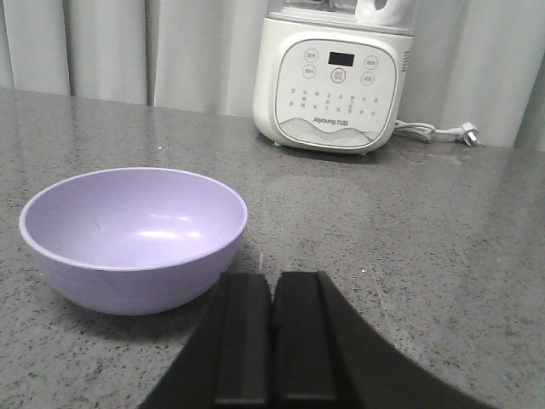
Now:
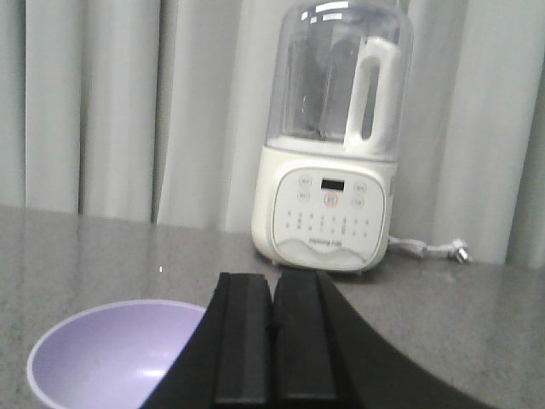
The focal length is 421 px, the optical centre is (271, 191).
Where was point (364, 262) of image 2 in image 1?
[369, 141]
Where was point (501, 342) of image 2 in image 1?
[505, 215]
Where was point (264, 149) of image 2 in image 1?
[266, 20]
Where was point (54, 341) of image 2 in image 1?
[49, 199]
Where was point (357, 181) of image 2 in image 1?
[368, 54]
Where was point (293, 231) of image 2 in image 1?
[297, 110]
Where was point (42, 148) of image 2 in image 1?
[23, 22]
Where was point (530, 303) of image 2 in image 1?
[535, 183]
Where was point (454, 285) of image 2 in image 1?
[460, 166]
